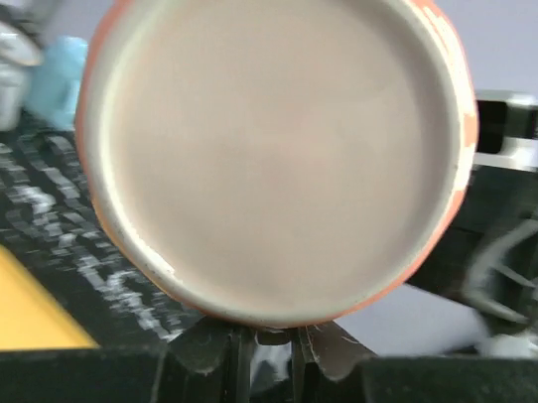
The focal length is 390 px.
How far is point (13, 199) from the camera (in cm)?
44.9
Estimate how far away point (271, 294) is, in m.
0.08
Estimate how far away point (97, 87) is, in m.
0.07
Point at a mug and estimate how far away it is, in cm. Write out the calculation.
Location: (276, 149)
Edges: (82, 164), (471, 164)
Apparent size = 471 − 82 = 389 px
True size ≈ 7.5 cm
Distance from the camera = focal length × true size / apparent size = 390 × 7.5 / 389 = 7.5 cm
